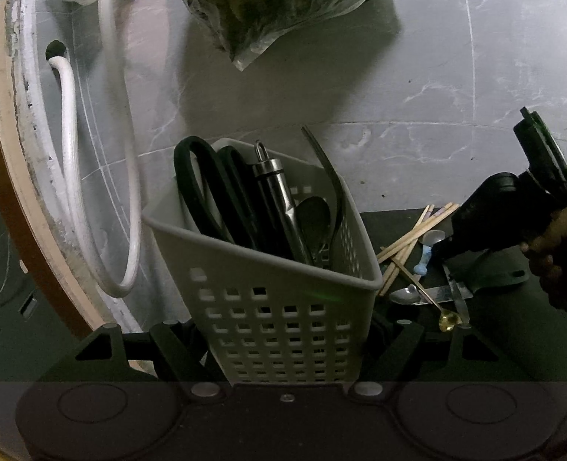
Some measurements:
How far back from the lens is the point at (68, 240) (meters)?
The camera is 0.331 meters from the point at (68, 240).
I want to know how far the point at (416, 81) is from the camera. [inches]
12.3 inches.
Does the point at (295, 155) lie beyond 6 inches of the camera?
yes
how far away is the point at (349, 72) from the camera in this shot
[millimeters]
316 millimeters, roughly.
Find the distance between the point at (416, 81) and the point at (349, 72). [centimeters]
It's about 9.7 centimeters.
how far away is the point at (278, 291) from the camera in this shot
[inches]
I'd say 3.6 inches.
